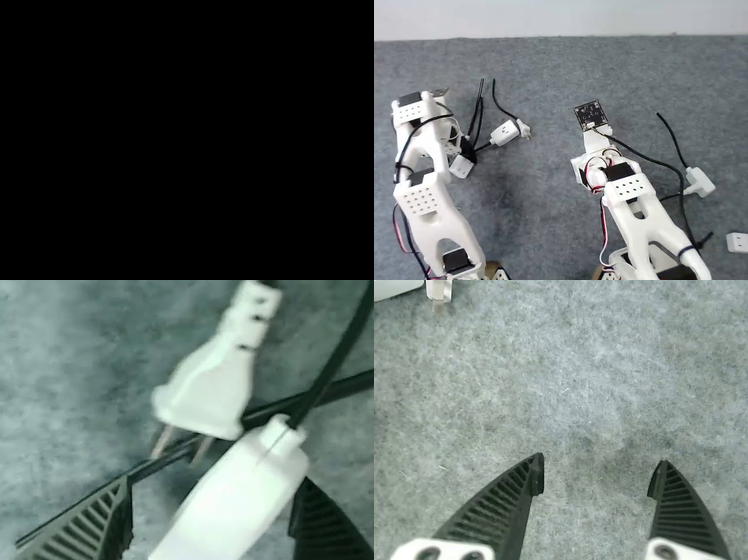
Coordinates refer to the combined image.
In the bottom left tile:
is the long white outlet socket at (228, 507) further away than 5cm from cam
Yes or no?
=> Yes
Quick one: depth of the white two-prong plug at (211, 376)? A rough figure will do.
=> About 11cm
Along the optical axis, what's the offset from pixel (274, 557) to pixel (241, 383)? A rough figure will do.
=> About -5cm
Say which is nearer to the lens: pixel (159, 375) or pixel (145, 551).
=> Pixel (159, 375)
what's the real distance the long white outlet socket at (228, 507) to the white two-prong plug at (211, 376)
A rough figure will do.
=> About 4cm
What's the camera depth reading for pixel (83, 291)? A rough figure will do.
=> About 10cm
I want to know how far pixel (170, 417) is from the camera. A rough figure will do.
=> About 11cm
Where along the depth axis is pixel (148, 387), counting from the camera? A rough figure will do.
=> About 11cm
